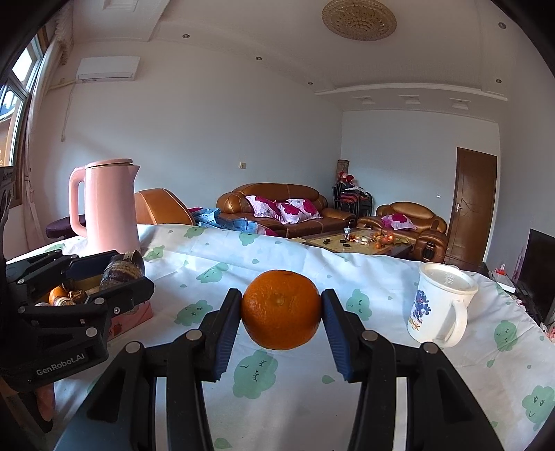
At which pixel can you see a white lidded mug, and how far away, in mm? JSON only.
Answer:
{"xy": [441, 305], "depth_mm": 198}

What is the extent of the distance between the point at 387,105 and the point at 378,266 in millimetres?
4426

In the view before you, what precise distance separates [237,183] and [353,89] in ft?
8.971

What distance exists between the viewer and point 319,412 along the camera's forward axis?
13.9cm

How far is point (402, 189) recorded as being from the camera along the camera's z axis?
3.548 m

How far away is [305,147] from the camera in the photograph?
143.77 inches

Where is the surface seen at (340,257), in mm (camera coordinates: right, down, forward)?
(113, 34, 386)

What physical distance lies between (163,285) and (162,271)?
5.4 centimetres

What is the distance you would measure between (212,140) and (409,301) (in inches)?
111.75

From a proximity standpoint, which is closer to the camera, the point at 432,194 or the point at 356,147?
the point at 432,194

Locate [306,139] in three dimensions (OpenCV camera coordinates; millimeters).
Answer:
(482, -1840, 3629)

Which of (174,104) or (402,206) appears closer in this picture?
(174,104)

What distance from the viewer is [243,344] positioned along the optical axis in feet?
0.737

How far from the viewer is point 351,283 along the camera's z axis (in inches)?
13.55

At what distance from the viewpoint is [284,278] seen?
0.114m

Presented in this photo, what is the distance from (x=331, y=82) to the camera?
117.82 inches

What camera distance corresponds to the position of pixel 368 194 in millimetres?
3960

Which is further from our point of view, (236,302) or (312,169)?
(312,169)
